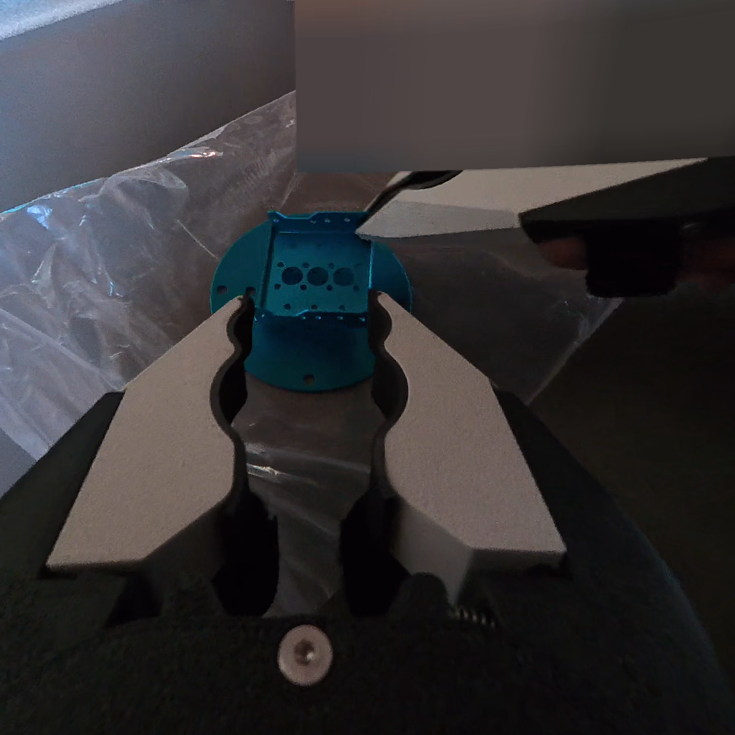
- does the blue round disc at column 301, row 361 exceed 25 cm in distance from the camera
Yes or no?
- No
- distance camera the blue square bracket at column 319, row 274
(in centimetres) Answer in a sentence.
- From the lens, the blue square bracket at column 319, row 274 is about 16.9 cm away.
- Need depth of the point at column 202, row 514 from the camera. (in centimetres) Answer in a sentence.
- The camera is separated from the point at column 202, row 514 by 6.7 cm.
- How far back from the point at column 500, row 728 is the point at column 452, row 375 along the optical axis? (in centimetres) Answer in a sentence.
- Depth-wise, the point at column 452, row 375 exceeds the point at column 500, row 728 by 5.3 cm.
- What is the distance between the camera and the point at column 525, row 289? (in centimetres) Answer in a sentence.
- The range from the camera to the point at column 525, row 289 is 19.9 cm.
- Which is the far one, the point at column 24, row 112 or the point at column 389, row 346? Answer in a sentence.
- For the point at column 24, row 112 versus the point at column 389, row 346, the deeper object is the point at column 24, row 112.
